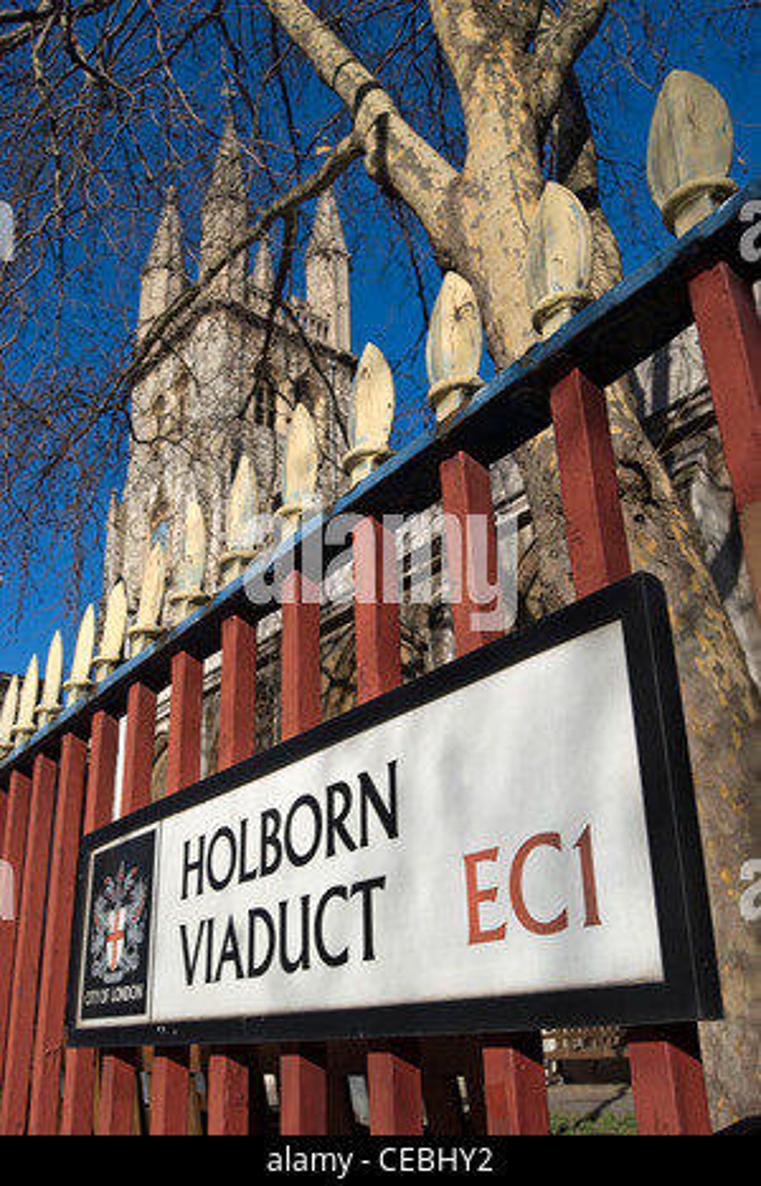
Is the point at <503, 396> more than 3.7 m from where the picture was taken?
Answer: No.
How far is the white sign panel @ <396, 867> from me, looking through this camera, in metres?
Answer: Maybe 1.560 m.
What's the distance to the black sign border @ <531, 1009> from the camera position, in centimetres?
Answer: That's 137.5 cm.
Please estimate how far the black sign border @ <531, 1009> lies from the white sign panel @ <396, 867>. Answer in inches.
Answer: 9.9 in or so.
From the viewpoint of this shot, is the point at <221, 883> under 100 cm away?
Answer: No.
